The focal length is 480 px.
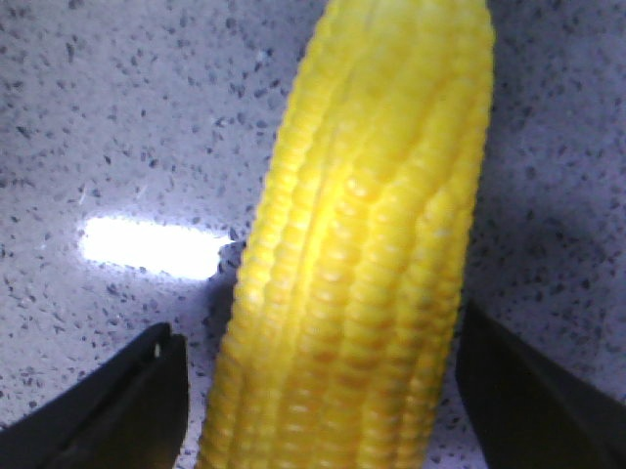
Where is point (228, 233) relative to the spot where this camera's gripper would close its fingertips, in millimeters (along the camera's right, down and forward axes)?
(-26, -29, 21)

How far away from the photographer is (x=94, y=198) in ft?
0.456

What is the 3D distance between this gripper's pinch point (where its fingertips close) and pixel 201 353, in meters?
0.044

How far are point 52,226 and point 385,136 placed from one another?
10.4cm

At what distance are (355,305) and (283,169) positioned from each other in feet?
0.101

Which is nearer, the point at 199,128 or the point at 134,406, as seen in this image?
the point at 134,406

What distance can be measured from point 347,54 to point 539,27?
66 millimetres

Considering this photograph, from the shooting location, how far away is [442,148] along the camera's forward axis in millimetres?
91

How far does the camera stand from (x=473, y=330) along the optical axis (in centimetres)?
10.5

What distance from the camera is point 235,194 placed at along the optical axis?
0.446ft

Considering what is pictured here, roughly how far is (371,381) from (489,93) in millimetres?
61

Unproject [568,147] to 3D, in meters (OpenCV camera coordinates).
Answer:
(0.069, -0.020, 0.129)

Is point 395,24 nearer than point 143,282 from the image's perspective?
Yes

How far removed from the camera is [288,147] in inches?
3.87

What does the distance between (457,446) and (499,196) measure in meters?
0.073

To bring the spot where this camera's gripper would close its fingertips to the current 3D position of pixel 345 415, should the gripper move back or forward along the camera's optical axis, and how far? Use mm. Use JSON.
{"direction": "back", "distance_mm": 23}

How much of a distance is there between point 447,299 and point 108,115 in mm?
103

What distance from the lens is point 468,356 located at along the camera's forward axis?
11.0cm

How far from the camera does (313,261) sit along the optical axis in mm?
92

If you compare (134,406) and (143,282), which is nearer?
(134,406)

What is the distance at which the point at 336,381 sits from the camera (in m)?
0.093

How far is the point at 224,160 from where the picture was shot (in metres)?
0.135

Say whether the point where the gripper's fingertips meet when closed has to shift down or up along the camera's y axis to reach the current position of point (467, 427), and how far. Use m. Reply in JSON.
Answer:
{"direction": "down", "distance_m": 0.027}

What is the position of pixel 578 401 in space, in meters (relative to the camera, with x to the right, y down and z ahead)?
(0.042, 0.028, 0.076)

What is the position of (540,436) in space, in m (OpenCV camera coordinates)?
(0.037, 0.035, 0.079)
